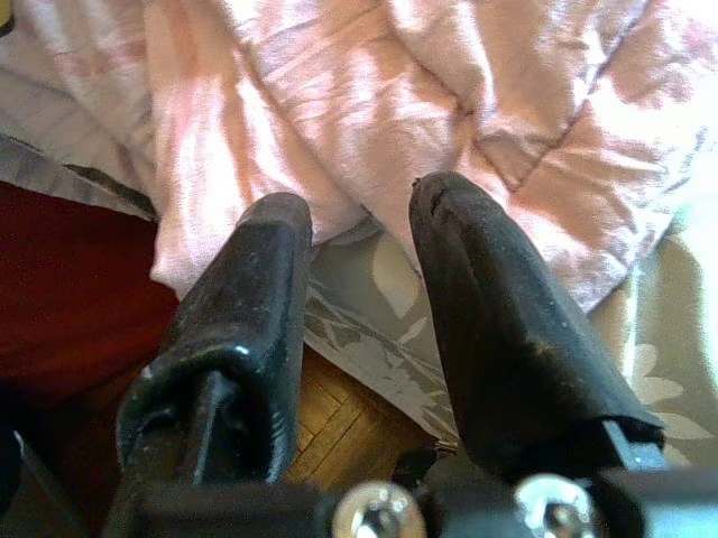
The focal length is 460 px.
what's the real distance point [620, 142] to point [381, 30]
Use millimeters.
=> 91 millimeters
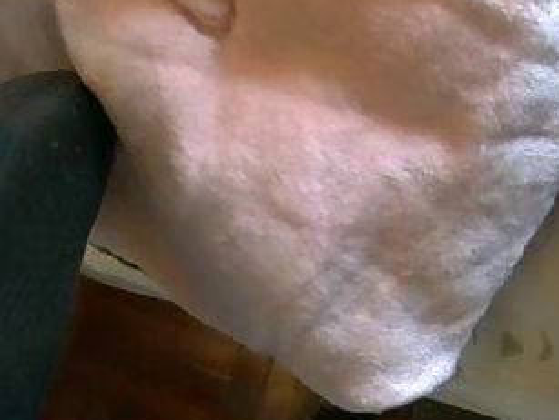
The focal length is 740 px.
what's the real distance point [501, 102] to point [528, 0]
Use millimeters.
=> 11 millimeters
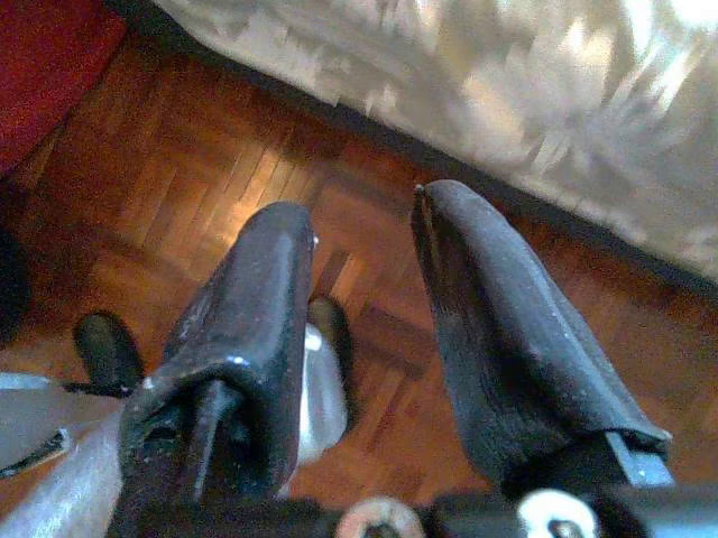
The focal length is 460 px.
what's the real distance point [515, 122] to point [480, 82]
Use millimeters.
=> 54 millimeters
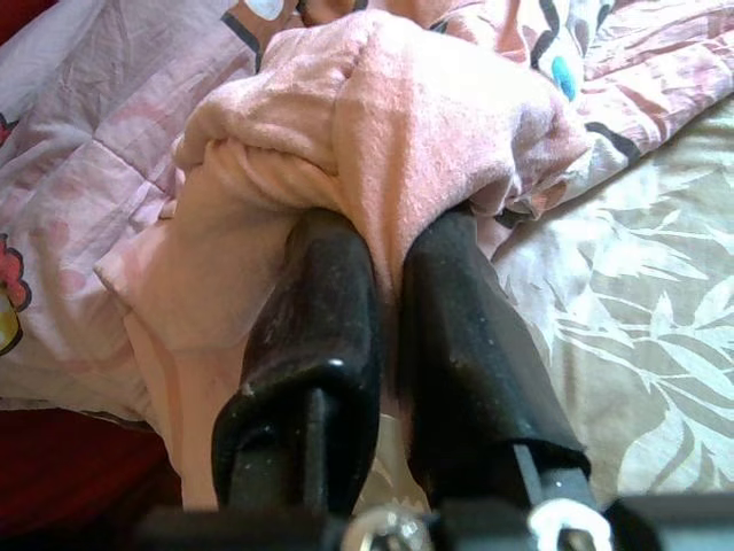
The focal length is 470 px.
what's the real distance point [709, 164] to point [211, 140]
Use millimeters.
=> 345 millimeters
